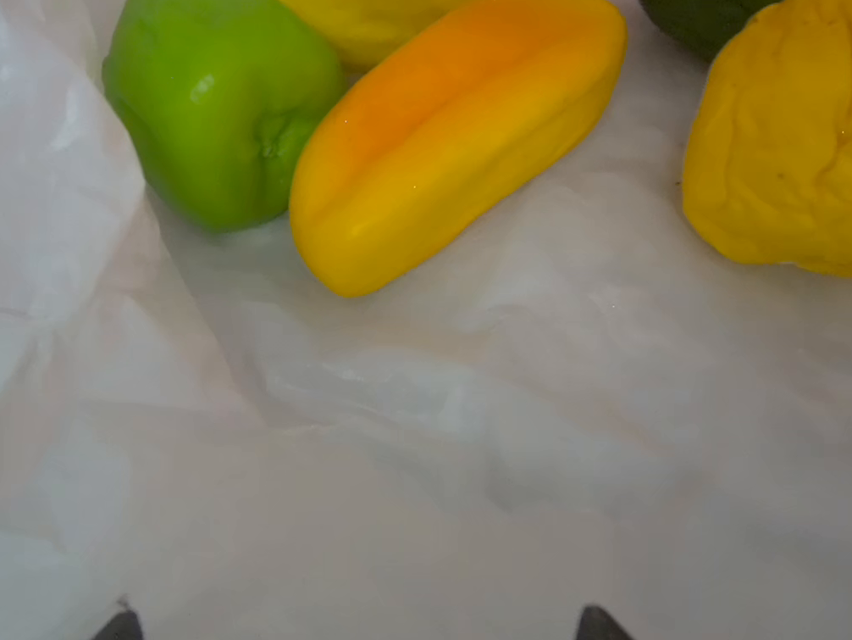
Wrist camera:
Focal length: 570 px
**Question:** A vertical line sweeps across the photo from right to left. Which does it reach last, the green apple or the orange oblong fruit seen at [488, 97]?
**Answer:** the green apple

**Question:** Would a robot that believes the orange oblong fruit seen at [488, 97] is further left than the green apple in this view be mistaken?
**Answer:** yes

